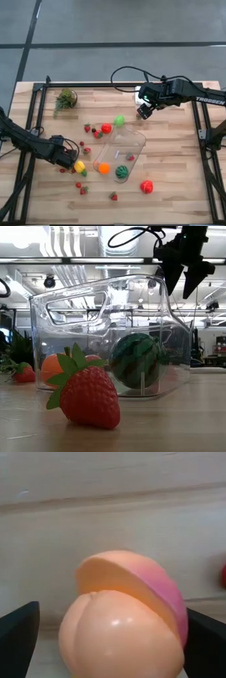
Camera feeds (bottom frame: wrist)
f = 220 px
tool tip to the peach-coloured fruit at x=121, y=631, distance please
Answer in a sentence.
That's about 3.5 cm.
